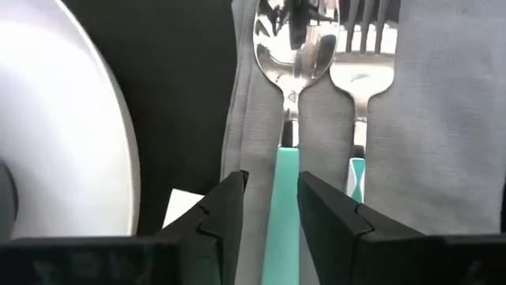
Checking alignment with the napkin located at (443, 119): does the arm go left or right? For alignment with the napkin located at (443, 119), the direction of travel is right.
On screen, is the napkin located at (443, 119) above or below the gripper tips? In the picture, the napkin located at (443, 119) is above the gripper tips.
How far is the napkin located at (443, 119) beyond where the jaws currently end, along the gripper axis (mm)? To be level with the napkin located at (443, 119), the gripper must still advance 16 mm.
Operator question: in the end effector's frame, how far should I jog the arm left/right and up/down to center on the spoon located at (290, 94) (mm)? Aligning the claw with the spoon located at (290, 94) in the gripper's frame takes 9 mm to the right and 32 mm up.
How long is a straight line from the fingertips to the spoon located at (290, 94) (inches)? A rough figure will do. The gap from the gripper tips to the spoon located at (290, 94) is around 2 in.
